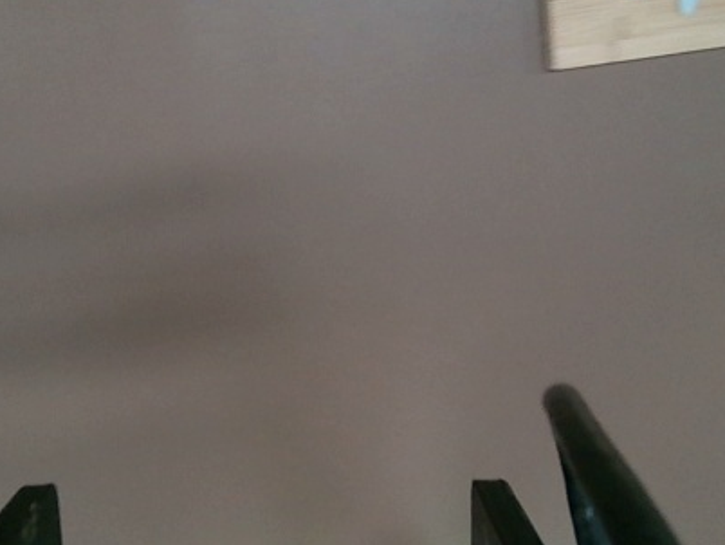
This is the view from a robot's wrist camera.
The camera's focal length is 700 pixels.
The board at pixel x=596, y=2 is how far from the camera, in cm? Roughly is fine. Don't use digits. fifty-six centimetres
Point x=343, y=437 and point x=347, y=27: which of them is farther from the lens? point x=343, y=437
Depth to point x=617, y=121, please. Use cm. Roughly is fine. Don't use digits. sixty centimetres
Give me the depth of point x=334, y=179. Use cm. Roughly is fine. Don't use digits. fifty-nine centimetres
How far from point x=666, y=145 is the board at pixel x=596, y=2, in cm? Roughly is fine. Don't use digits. fourteen centimetres
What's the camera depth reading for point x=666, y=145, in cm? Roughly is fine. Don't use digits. sixty-one centimetres
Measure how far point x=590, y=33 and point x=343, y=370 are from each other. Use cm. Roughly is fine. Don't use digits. thirty-five centimetres
